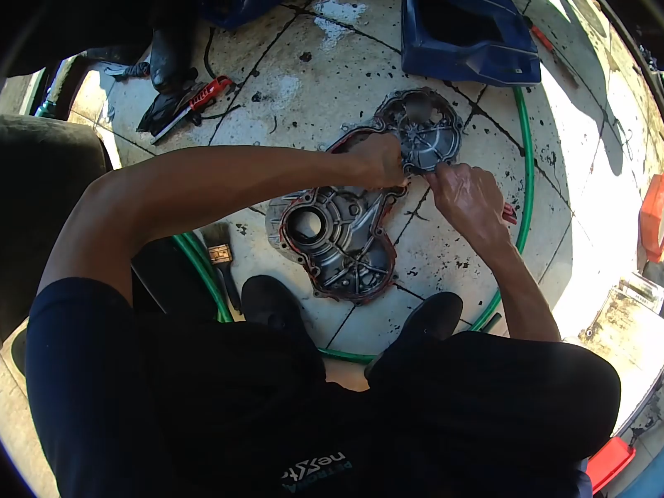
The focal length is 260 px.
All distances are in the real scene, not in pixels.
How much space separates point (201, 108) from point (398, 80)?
36.8 cm

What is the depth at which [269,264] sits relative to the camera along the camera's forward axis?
47.5 cm

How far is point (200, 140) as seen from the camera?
40.8cm

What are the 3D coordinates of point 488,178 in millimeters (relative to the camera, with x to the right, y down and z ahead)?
(201, -94, 276)

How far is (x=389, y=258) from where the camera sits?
442 mm

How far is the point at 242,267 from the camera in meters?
0.476

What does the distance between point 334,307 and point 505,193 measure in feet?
1.421

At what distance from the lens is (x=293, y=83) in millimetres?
383

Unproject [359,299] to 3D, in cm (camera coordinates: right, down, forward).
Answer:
(5.1, 9.4, 46.8)

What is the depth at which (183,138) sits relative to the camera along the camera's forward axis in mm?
405

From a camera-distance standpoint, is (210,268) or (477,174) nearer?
(477,174)

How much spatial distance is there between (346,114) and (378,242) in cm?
23.6

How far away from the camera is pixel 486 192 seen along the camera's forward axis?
0.891 ft

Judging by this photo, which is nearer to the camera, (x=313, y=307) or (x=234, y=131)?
(x=234, y=131)

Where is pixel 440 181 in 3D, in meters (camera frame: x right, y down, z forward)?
(0.141, -0.090, 0.305)

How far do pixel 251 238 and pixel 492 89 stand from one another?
0.580 meters

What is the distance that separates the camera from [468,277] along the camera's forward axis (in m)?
0.486

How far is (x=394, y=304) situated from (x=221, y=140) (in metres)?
0.466

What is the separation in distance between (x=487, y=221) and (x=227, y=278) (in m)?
0.458

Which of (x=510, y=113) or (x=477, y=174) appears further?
(x=510, y=113)

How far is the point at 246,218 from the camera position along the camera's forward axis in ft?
1.467
